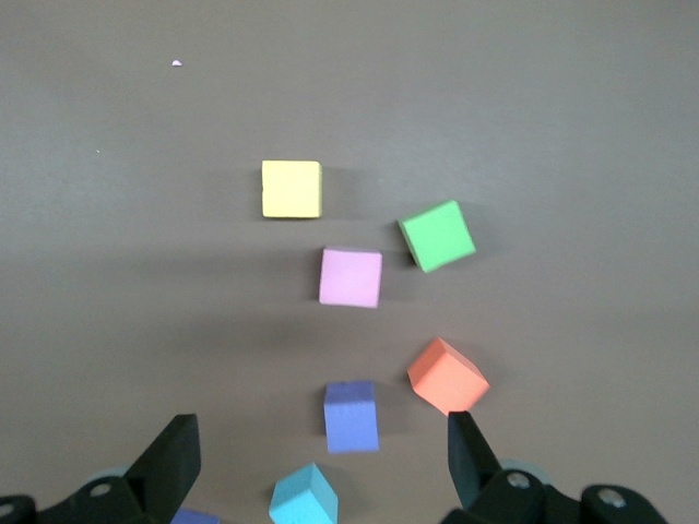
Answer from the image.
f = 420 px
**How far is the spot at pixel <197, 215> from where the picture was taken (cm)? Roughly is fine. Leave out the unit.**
51

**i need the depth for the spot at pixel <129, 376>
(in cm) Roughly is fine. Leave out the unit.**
54

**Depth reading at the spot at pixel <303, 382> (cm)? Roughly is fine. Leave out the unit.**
54

